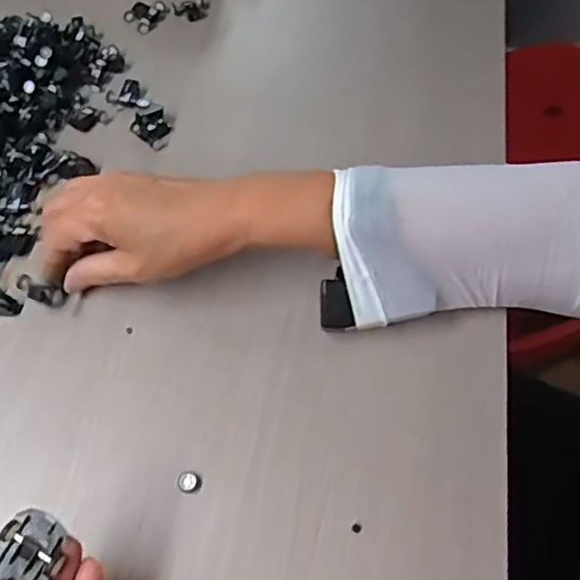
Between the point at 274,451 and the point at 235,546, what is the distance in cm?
5.7

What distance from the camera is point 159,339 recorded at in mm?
409

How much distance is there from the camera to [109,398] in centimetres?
39.5

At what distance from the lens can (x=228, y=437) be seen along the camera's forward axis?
1.270ft

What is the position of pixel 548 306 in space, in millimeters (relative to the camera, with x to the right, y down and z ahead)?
(159, 10, 394)

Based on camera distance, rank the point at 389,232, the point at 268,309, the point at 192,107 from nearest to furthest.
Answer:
the point at 389,232 < the point at 268,309 < the point at 192,107

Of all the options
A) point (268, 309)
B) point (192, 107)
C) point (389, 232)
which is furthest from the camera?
point (192, 107)

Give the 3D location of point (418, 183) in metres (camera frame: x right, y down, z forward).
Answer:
(0.078, -0.065, 0.383)

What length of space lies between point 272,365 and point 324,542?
0.105 meters

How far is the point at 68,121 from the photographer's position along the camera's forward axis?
518 millimetres

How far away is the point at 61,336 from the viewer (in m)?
0.410

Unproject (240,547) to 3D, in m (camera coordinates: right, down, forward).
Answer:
(-0.027, 0.141, 0.357)

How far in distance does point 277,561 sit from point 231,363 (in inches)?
4.55

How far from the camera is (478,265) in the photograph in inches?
14.76

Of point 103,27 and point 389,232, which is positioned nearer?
point 389,232

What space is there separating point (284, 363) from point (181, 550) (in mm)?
120

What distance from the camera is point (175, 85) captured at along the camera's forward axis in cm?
57.1

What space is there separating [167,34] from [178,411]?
380 mm

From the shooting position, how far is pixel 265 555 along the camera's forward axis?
14.01 inches

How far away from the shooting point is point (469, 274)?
38.0cm

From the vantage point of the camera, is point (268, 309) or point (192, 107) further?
point (192, 107)
